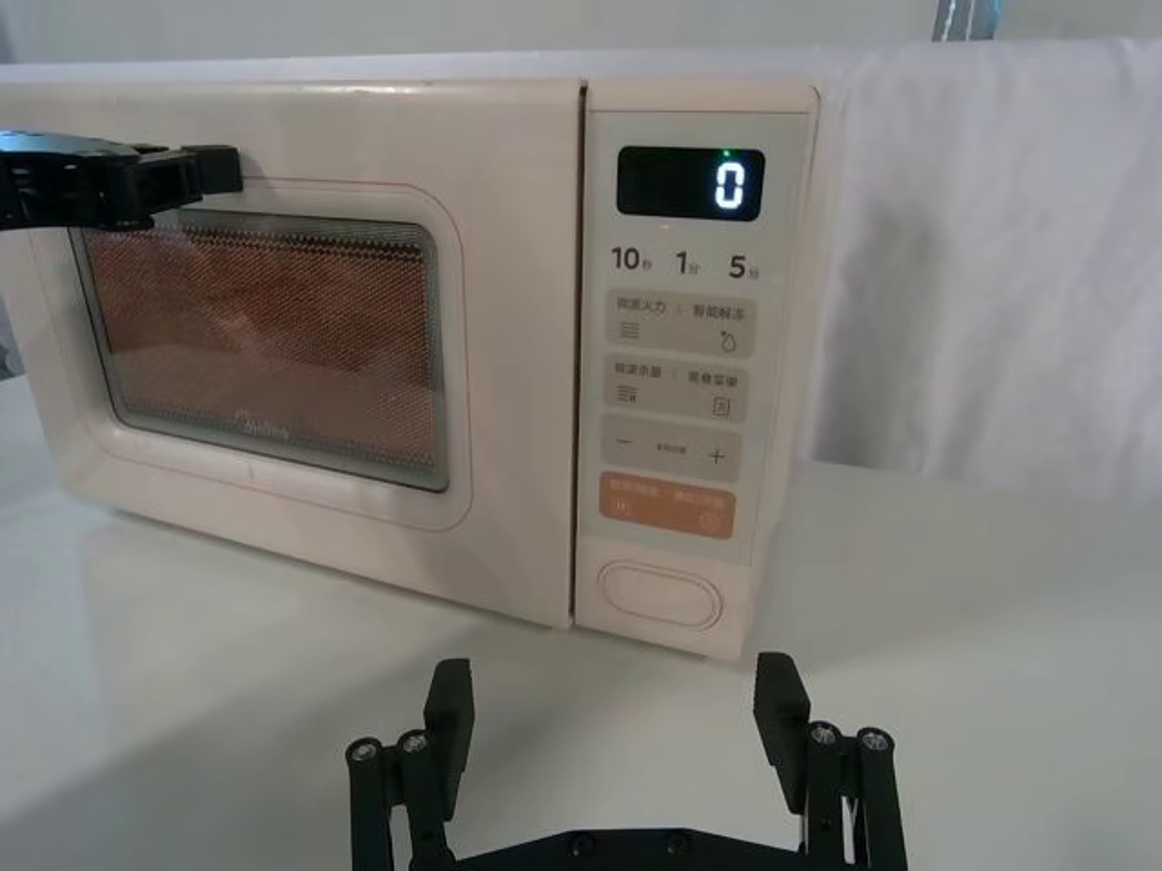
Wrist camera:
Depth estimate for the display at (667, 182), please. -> 259 mm
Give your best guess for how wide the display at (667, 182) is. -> 23 mm
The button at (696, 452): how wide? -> 21 mm
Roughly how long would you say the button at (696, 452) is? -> 58 mm
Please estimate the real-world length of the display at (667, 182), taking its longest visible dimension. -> 52 mm
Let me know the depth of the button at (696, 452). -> 294 mm
